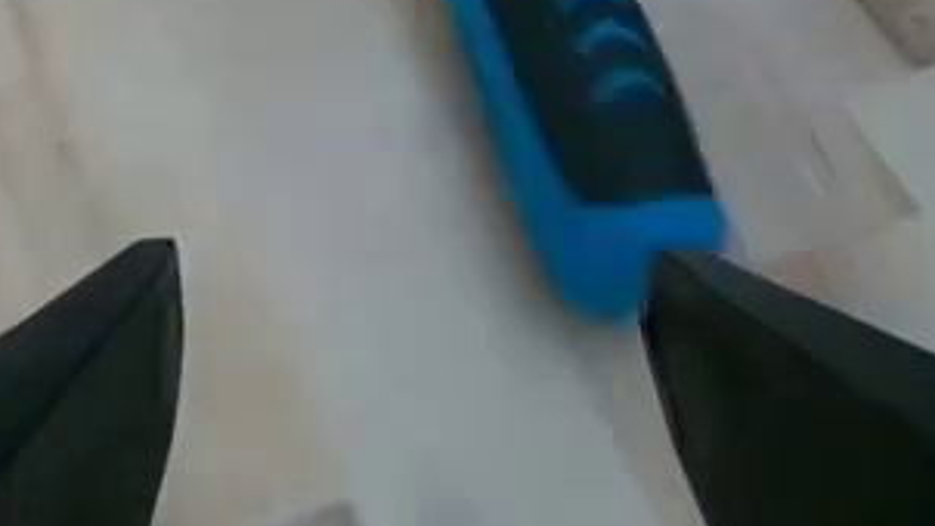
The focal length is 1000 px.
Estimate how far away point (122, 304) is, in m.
0.09
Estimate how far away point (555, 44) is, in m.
0.18
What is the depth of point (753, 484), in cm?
8.4
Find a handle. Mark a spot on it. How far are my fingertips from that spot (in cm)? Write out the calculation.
Where the fingertips would meet: at (423, 290), depth ~ 10.9 cm
Handle: at (555, 38), depth ~ 18.1 cm
Forward = object depth - fingertip depth = 18.1 - 10.9 = 7.2 cm
Right of the fingertips ~ 3.1 cm
Down from the fingertips ~ -3.3 cm
Straight-line distance = sqrt(forward**2 + right**2 + down**2) = sqrt(7.2**2 + 3.1**2 + (-3.3)**2) = 8.5 cm
